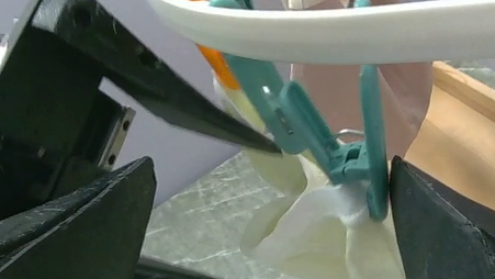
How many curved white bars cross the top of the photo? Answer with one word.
One
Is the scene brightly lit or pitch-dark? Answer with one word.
Bright
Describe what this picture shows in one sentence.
A close-up from a gripper camera shows teal plastic pieces hanging below a curved white bar, with pale crumpled material behind them and dark gripper parts at the edges.
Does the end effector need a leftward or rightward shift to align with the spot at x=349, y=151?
Right.
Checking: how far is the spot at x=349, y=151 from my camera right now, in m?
0.154 m.
